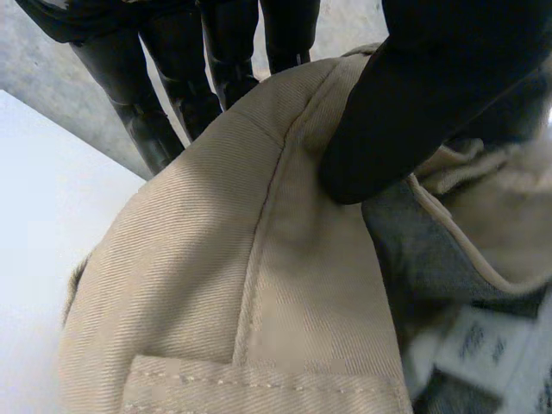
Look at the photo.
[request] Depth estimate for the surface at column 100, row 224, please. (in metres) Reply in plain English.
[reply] In this image, the depth of the surface at column 100, row 224 is roughly 0.426 m.
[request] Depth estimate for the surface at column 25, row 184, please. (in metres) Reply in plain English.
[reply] In this image, the depth of the surface at column 25, row 184 is roughly 0.412 m.
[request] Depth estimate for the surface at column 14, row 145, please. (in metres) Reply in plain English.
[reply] In this image, the depth of the surface at column 14, row 145 is roughly 0.409 m.
